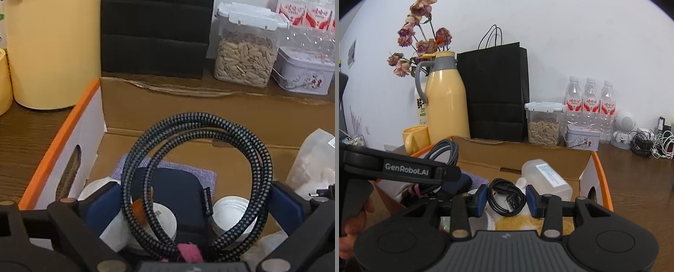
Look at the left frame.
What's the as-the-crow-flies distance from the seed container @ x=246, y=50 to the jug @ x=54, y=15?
About 29.5 cm
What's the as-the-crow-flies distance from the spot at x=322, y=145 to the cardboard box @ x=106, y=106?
About 22.4 cm
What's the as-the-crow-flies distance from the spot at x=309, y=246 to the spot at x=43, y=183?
About 15.8 cm
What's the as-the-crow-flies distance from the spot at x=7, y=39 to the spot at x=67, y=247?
About 33.8 cm
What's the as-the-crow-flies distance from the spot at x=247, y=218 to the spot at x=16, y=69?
About 33.6 cm
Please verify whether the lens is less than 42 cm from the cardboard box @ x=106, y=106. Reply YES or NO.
YES
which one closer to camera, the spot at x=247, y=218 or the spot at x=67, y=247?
The spot at x=67, y=247
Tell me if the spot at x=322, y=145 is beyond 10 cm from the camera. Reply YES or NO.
YES
